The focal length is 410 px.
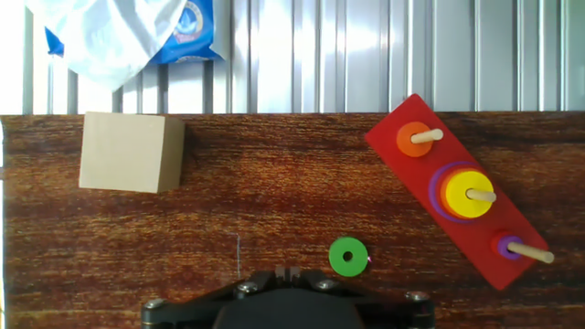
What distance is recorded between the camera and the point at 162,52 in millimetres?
336

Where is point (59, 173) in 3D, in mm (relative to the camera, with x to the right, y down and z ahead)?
(-207, 11, 364)

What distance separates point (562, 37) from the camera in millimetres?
374

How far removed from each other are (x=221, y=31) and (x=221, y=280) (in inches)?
8.48

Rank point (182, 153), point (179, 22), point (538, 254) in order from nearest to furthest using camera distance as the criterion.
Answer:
point (538, 254)
point (179, 22)
point (182, 153)

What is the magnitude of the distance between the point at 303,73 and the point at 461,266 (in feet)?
0.725

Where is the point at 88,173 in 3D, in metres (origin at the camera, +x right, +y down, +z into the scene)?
(-0.152, 0.009, 0.305)

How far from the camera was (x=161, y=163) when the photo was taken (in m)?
0.307

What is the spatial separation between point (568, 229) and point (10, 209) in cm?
49.3

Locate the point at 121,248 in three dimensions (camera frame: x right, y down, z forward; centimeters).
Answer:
(-15.3, 7.7, 36.4)

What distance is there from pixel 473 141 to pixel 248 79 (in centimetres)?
20.8

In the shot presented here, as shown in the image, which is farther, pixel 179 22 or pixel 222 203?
pixel 222 203

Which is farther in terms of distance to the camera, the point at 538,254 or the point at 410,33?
the point at 410,33

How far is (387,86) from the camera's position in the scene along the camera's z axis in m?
0.374

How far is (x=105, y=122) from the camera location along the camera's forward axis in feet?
1.000

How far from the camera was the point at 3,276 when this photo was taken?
362 millimetres

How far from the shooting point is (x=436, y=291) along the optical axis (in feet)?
1.203

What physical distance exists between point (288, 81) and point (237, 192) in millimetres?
109

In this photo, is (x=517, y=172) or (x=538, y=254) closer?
(x=538, y=254)

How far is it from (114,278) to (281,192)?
0.539ft

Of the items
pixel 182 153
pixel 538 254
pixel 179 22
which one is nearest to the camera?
pixel 538 254

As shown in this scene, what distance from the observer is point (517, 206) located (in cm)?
36.9

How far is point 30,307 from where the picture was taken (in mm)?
362
